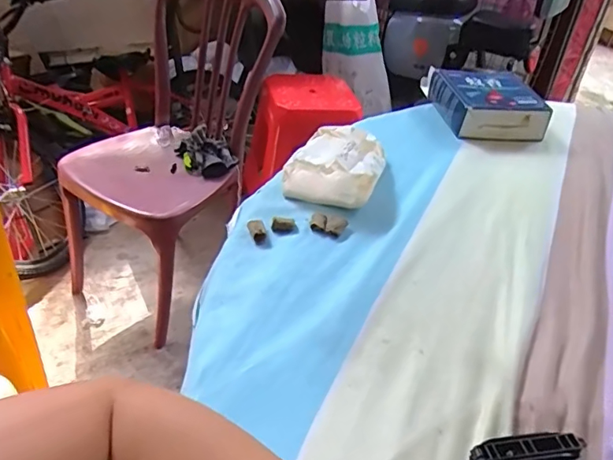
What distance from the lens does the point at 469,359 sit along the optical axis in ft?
1.41

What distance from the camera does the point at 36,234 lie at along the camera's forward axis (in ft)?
5.83

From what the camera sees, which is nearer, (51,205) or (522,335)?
(522,335)

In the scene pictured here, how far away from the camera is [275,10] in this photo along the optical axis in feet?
4.05

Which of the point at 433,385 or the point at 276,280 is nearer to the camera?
the point at 433,385

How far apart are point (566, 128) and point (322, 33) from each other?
179.3cm

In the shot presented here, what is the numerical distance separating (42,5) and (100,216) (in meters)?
0.76

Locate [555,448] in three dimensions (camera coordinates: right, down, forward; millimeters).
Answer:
(173, 151, 354)

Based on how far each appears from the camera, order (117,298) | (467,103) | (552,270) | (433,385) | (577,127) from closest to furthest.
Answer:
(433,385), (552,270), (467,103), (577,127), (117,298)

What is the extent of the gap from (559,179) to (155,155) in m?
1.09

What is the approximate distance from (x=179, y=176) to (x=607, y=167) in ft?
3.39

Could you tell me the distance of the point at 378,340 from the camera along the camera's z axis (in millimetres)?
438

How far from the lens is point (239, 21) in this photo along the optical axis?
4.526 ft

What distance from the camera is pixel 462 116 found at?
0.76 meters

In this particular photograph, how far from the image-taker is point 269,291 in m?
0.47

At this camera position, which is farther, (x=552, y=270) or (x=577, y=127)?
(x=577, y=127)

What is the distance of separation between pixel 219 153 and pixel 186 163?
0.10 metres

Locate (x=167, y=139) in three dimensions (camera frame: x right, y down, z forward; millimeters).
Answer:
(-416, -273, 1530)

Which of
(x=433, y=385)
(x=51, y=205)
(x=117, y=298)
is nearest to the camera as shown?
(x=433, y=385)

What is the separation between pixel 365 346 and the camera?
16.96 inches

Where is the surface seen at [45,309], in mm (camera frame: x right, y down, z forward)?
(-796, 244, 1557)

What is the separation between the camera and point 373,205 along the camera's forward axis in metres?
0.60

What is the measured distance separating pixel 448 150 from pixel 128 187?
3.095 feet
